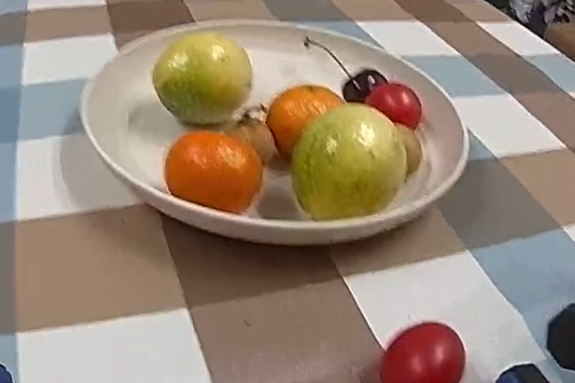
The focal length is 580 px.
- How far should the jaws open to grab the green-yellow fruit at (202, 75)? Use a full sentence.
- In reality, the green-yellow fruit at (202, 75) is 61mm wide.
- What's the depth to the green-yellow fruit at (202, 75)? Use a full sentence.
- The depth of the green-yellow fruit at (202, 75) is 351mm.
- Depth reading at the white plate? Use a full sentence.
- From where the picture was taken, the white plate is about 387mm away.
